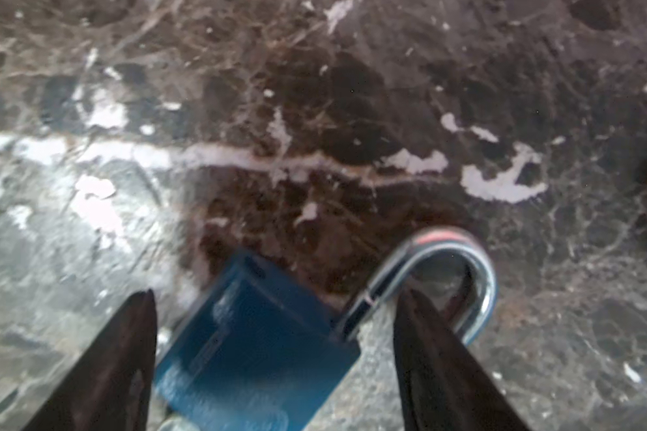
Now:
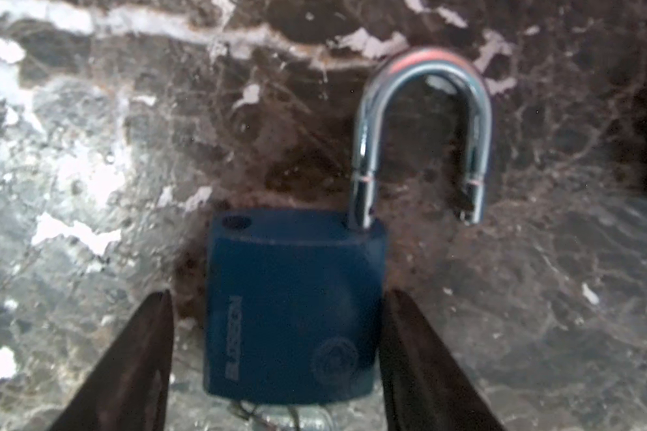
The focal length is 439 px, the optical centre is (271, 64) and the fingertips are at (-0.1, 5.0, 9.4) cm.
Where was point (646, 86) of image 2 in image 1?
out of view
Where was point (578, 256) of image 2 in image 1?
[617, 338]
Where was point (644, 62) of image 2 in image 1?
out of view
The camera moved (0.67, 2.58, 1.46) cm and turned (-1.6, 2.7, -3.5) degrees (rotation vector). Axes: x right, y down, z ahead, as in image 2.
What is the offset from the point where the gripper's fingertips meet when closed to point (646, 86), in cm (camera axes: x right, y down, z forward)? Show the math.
Match in image 1: out of view, so can't triangulate
Estimated depth: about 9.9 cm
Right of the camera = (x - centre x) * depth / focal length = (646 - 271) * 9.9 / 439 = 8.5 cm
Down from the camera = (y - centre y) * depth / focal length = (86 - 64) * 9.9 / 439 = 0.5 cm
From the fingertips = (right, down, depth) - fingertips = (8.5, 0.5, 9.9) - (-0.1, 5.0, 9.4) = (8.6, -4.5, 0.5) cm
Between the fingers? no
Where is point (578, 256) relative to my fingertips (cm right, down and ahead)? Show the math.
Match in image 1: (617, 338)
Lens distortion: small
With the camera's turn undone = (617, 338) rotated by (1.6, -2.7, 3.5) degrees = (563, 331)
Parallax in y = 331 - 256 = 75 px
Pixels from centre = 331 - 64 = 267 px
Depth = (focal length * move down - pixels from centre * move ahead) / parallax = (439 * 2.58 - 267 * 1.46) / 75 = (1132.62 - 389.82) / 75 = 742.8 / 75 = 9.9 cm
Right of the camera: about 6.9 cm
Down from the camera: about 4.0 cm
From the fingertips = (right, down, depth) - fingertips = (6.9, 4.0, 9.9) - (-0.1, 5.0, 9.4) = (7.0, -1.0, 0.5) cm
Between the fingers? no
